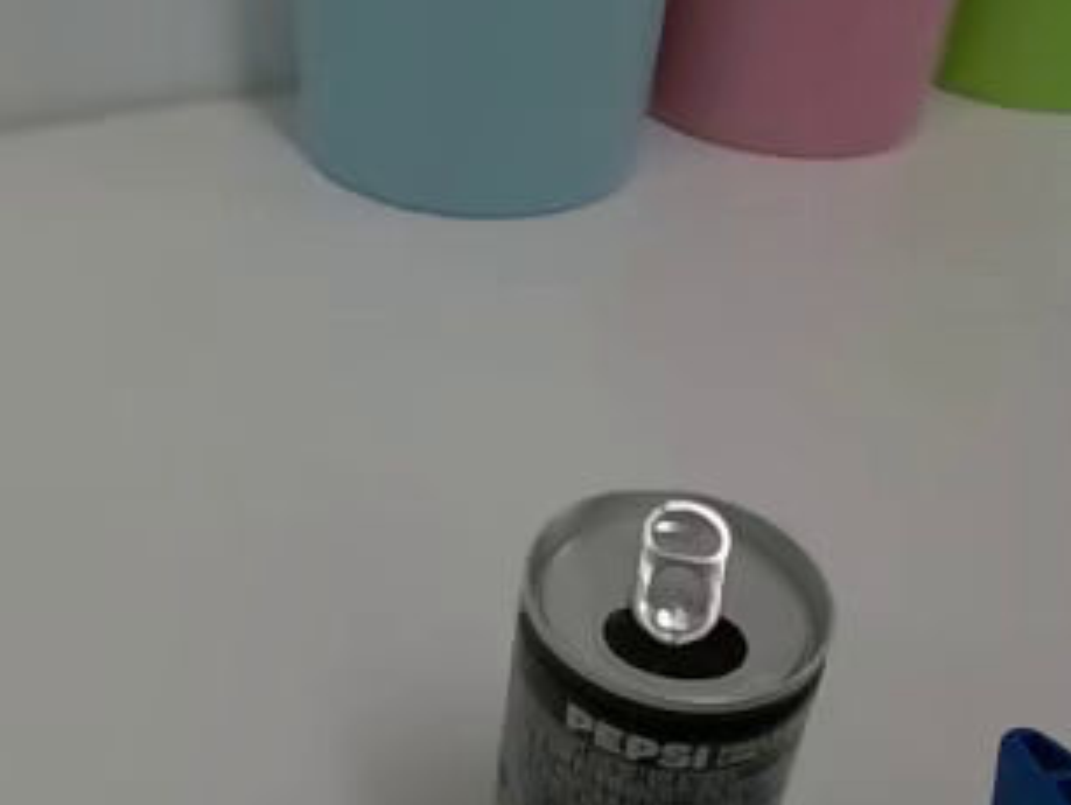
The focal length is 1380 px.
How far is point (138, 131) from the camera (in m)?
0.608
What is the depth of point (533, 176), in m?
0.551
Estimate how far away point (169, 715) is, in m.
0.328
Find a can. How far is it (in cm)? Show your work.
Location: (659, 771)
Endpoints: (503, 747), (781, 803)
Apparent size = √((781 - 503)² + (803 - 747)²) = 284 px
True size ≈ 4.8 cm
Depth = focal length · true size / apparent size = 1380 · 4.8 / 284 = 23.3 cm
